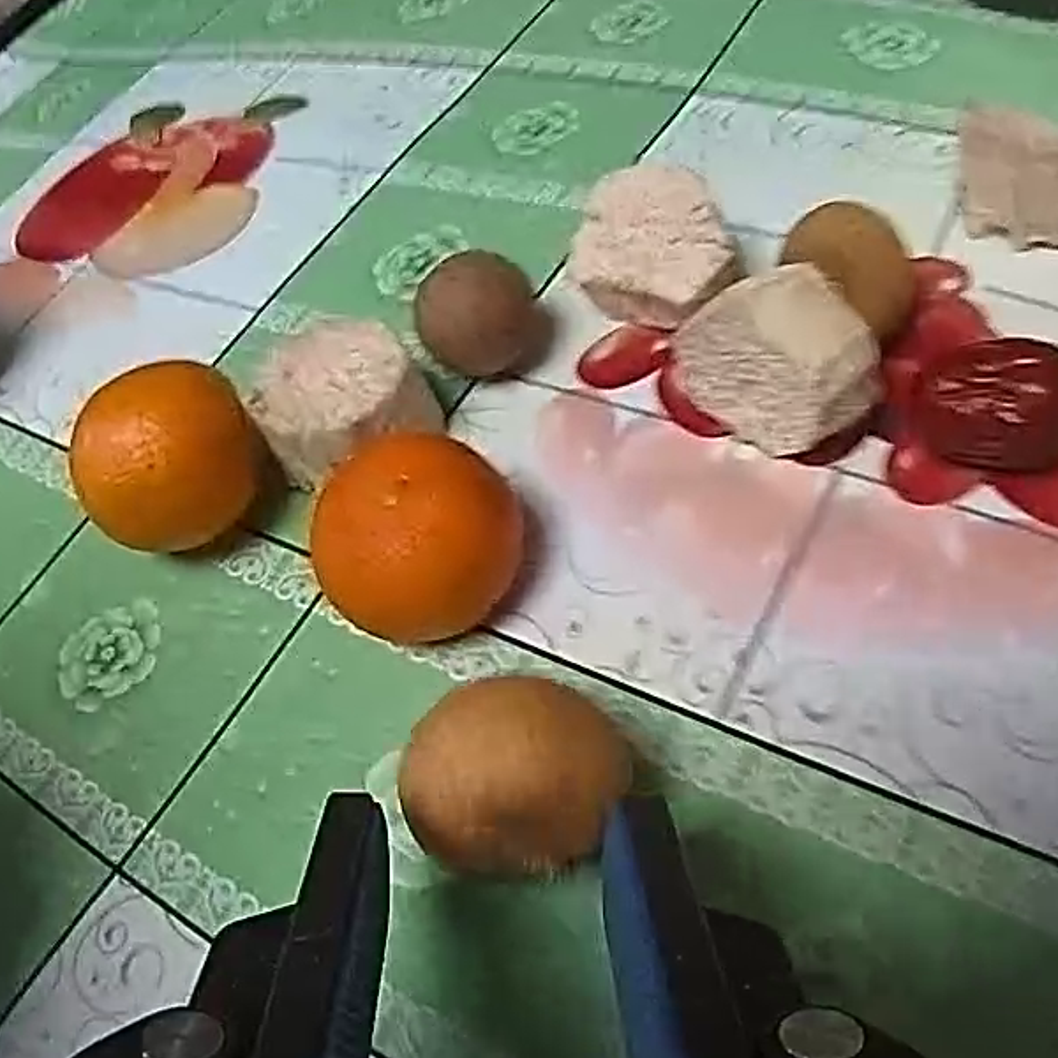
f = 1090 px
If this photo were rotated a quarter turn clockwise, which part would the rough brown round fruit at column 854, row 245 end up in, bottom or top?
Bottom
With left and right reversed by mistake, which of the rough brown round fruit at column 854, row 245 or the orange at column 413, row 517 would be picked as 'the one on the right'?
The orange
